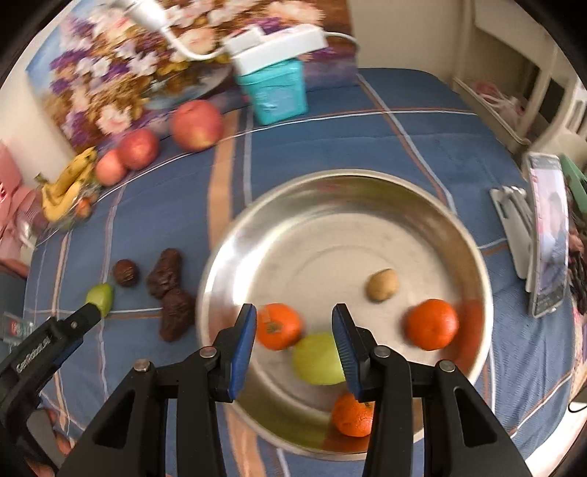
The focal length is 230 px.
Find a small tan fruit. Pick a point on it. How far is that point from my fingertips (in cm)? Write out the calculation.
Where the fingertips would meet: at (294, 313), depth ≈ 12.9 cm
Small tan fruit: at (382, 284), depth ≈ 15.4 cm
Ahead = object depth - fingertip depth = 15.4 - 12.9 = 2.5 cm
Right of the fingertips ≈ 6.5 cm
Down from the fingertips ≈ -1.2 cm
Straight-line distance = sqrt(ahead^2 + right^2 + down^2) = sqrt(2.5^2 + 6.5^2 + (-1.2)^2) = 7.1 cm
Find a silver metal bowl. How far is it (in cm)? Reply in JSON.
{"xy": [367, 191], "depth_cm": 18.4}
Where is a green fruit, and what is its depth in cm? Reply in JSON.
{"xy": [317, 358], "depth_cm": 13.3}
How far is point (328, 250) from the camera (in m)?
0.193
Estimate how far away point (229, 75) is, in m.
0.257
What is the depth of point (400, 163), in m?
0.211
